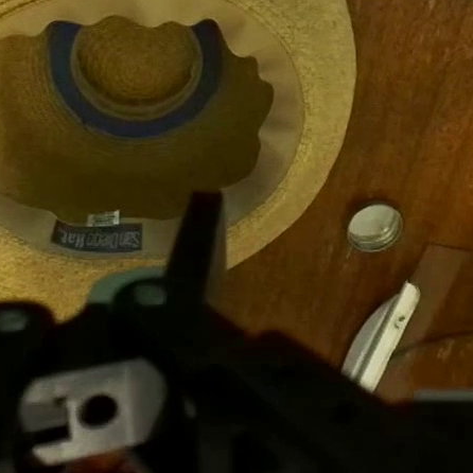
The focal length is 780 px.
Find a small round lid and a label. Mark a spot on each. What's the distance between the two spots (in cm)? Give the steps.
Small round lid: pixel (375, 227), depth ≈ 61.2 cm
Label: pixel (99, 238), depth ≈ 48.6 cm
Gap in the image plane ≈ 18.8 cm
Depth gap = 61.2 - 48.6 = 12.6 cm
Distance = sqrt(gap in the image plane^2 + depth gap^2) = sqrt(18.8^2 + 12.6^2) = 22.6 cm
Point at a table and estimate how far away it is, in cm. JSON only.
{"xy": [447, 135], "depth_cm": 58.7}
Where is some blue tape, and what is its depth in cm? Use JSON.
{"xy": [133, 127], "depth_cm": 53.4}
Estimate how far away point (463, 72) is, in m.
0.565
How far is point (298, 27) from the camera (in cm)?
43.8
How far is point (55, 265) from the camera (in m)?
0.458
